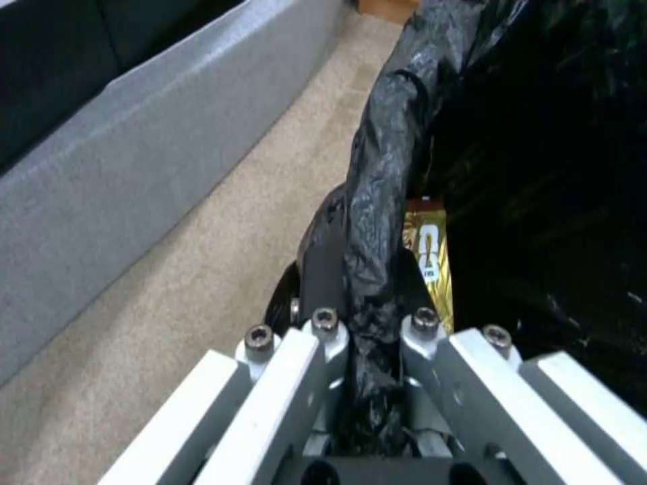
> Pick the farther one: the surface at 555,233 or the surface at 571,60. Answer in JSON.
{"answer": "surface at 555,233"}
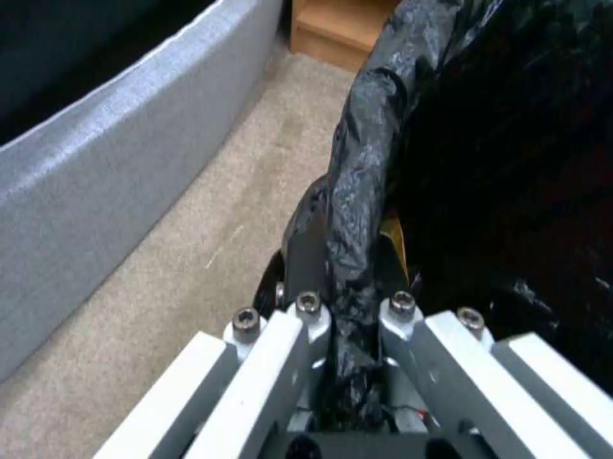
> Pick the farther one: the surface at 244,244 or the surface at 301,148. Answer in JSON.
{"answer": "surface at 301,148"}
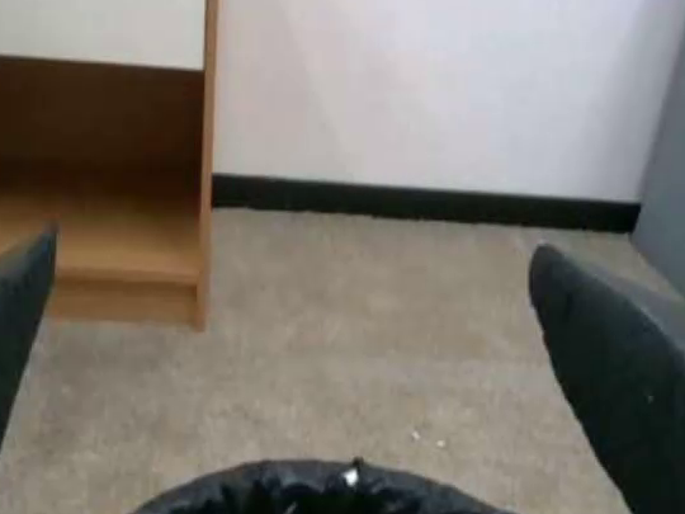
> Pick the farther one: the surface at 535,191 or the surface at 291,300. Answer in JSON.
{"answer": "surface at 535,191"}
